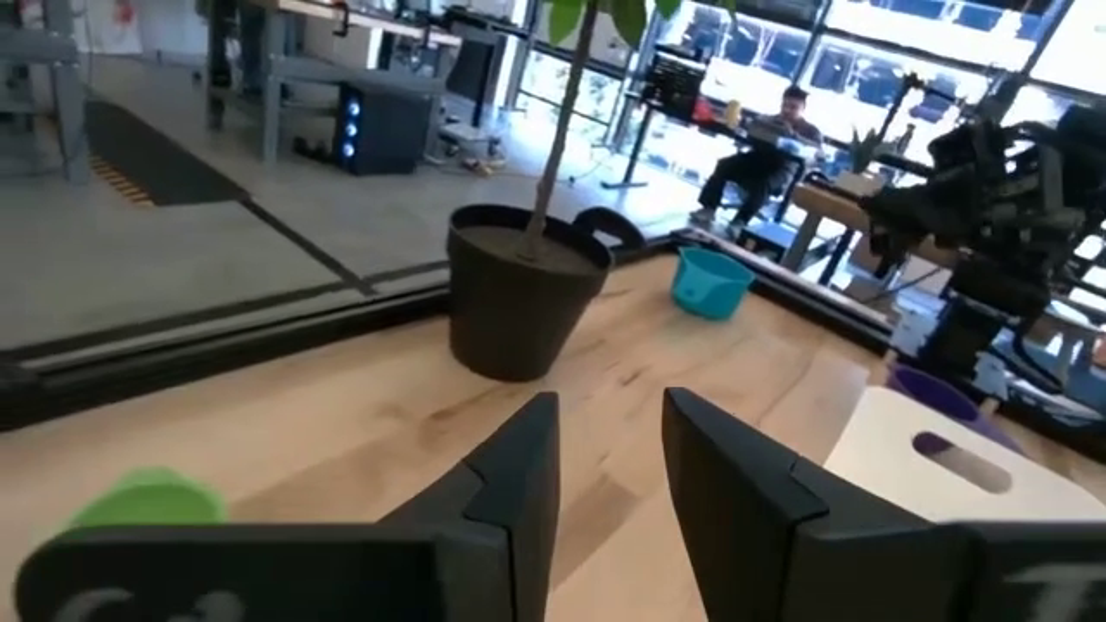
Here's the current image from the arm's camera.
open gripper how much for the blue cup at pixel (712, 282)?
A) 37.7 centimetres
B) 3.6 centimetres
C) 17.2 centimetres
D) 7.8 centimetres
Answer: D)
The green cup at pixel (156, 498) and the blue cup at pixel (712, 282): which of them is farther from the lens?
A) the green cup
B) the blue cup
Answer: B)
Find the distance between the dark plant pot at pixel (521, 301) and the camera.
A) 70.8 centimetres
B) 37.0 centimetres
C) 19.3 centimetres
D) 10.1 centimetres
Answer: B)
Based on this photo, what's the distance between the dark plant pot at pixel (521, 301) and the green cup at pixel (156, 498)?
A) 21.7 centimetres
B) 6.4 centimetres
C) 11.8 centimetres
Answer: A)
